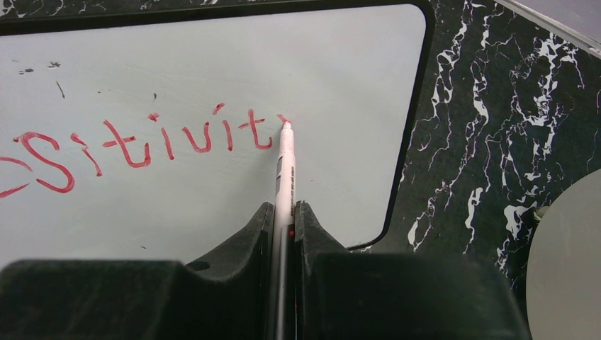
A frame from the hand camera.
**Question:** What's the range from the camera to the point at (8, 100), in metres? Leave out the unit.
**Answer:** 0.145

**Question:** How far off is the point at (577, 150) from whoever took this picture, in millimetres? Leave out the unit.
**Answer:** 392

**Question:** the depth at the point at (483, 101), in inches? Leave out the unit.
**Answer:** 15.2

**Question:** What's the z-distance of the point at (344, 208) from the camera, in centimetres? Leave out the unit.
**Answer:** 24.6

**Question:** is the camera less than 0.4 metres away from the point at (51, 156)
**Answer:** yes

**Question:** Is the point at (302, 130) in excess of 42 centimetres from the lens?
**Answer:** no

